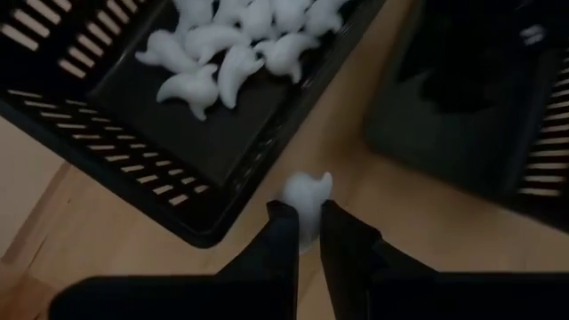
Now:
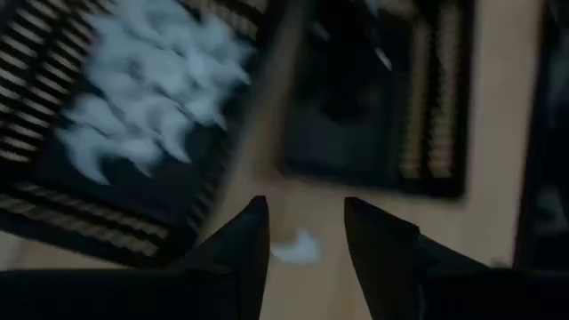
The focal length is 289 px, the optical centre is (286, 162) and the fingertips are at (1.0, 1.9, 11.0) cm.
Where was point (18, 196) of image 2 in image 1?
[70, 114]
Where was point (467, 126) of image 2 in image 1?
out of view
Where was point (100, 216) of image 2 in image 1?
[146, 158]
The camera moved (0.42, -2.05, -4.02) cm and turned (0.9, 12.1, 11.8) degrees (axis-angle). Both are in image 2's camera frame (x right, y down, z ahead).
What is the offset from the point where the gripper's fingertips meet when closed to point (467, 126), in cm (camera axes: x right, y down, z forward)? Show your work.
In image 1: out of view, so can't triangulate
Estimated depth ≈ 17.5 cm
Right of the camera = (x - centre x) · depth / focal length = (467 - 286) · 17.5 / 289 = 11.0 cm
Down from the camera = (y - centre y) · depth / focal length = (126 - 162) · 17.5 / 289 = -2.2 cm
Offset = (right, down, depth) - fingertips = (11.0, -2.2, 17.5) - (1.0, 1.9, 11.0) = (10.0, -4.1, 6.5) cm
Would closing now pinch that exact spot? no
